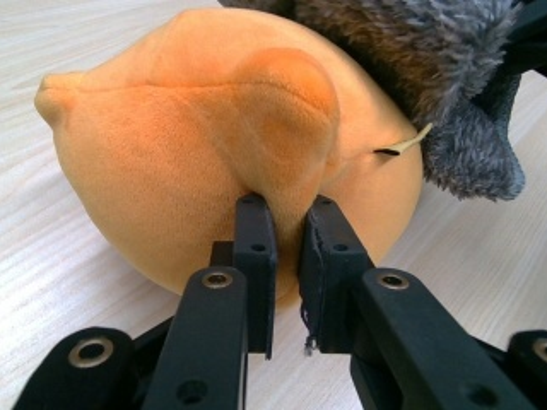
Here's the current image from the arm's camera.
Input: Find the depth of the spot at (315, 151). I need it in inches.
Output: 3.6 inches
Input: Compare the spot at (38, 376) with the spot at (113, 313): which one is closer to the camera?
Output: the spot at (38, 376)
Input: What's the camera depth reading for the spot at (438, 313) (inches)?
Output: 2.5 inches
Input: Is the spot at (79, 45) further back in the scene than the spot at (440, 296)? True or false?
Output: true
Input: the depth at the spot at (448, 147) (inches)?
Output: 6.1 inches
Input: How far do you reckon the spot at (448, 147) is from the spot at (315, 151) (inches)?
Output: 3.6 inches
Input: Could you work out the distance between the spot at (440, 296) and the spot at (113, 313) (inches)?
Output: 6.7 inches
